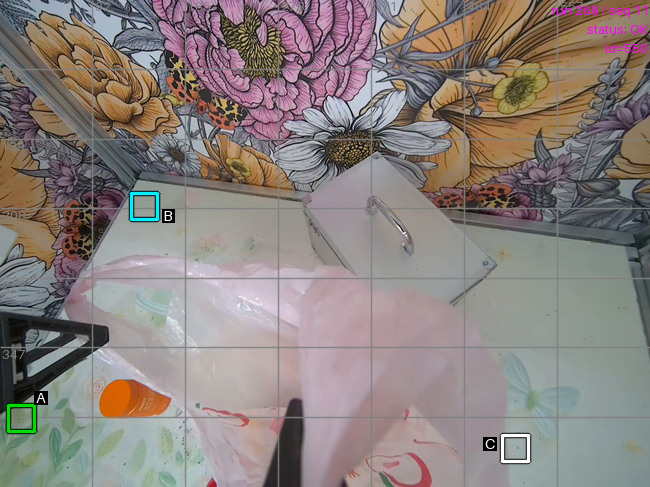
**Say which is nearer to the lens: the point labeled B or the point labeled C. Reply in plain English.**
For the point labeled B versus the point labeled C, closer to the camera is the point labeled C.

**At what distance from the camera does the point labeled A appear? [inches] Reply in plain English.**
Relative to the camera, the point labeled A sits at a depth of 18.5 in.

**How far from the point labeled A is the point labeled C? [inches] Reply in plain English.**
The Euclidean distance from the point labeled C to the point labeled A measures 34.8 in.

